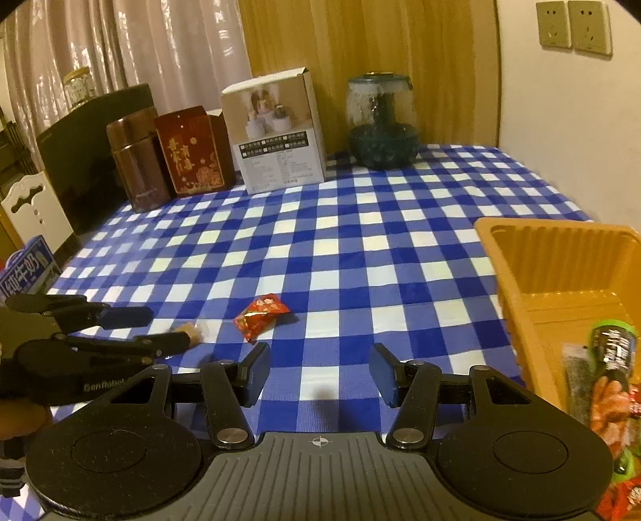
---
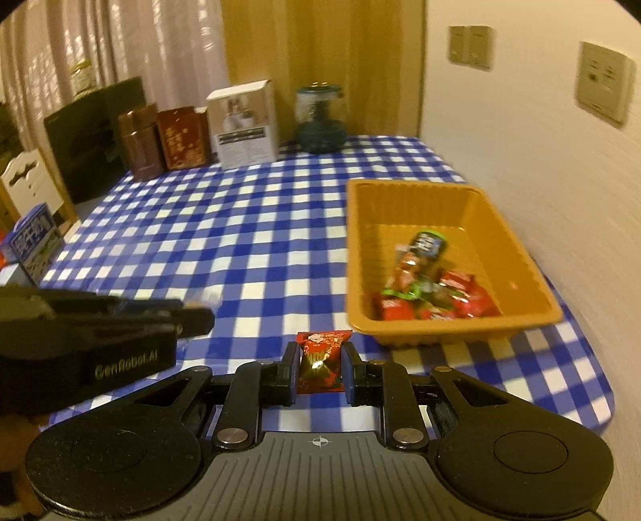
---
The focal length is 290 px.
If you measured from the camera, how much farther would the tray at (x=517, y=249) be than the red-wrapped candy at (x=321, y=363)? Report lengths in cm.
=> 15.9 cm
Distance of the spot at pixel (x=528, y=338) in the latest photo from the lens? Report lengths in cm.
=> 27.5 cm
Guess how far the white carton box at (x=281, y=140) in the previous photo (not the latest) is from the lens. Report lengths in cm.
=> 42.2 cm
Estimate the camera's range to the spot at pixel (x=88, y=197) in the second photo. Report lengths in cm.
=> 84.3 cm
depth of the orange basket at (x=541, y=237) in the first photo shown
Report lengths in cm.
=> 20.2 cm
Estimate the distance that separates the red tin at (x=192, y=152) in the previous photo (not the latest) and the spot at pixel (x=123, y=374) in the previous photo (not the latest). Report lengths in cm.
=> 43.8 cm
